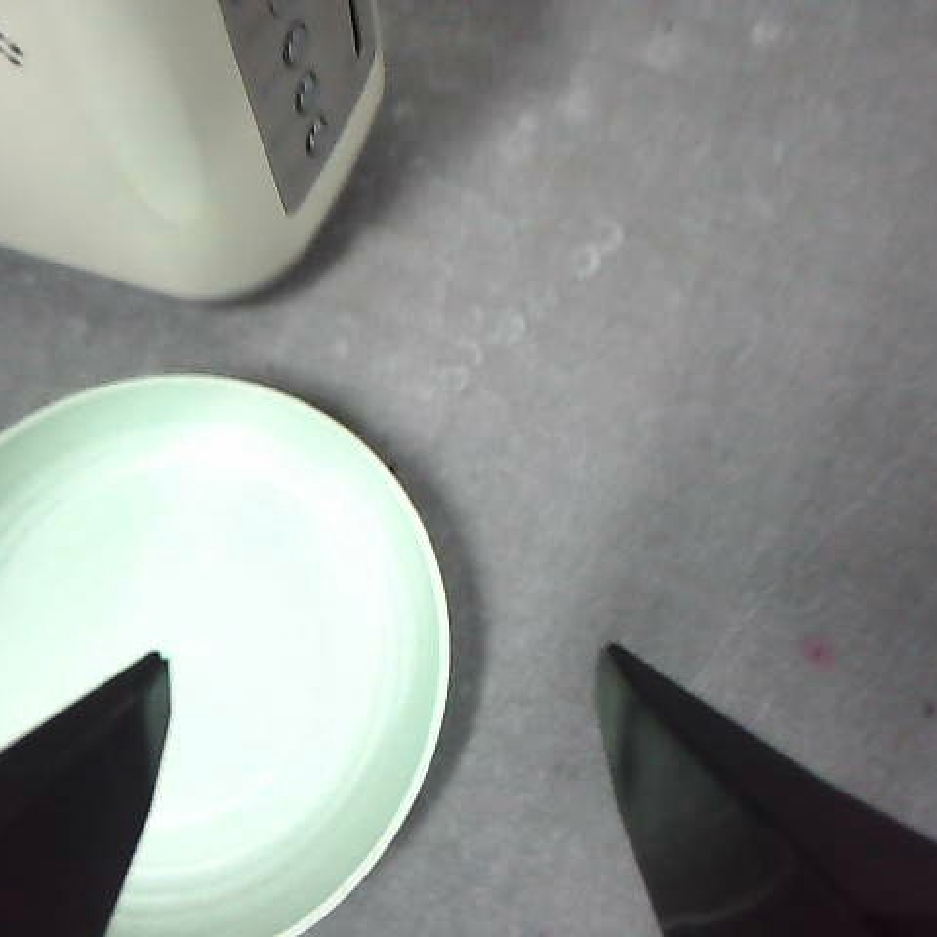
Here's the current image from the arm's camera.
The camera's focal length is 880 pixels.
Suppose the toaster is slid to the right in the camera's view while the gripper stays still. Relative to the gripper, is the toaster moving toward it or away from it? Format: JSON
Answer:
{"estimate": "toward it"}
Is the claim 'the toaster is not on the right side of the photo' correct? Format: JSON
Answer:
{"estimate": "yes"}
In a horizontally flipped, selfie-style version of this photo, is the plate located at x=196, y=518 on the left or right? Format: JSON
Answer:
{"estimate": "right"}
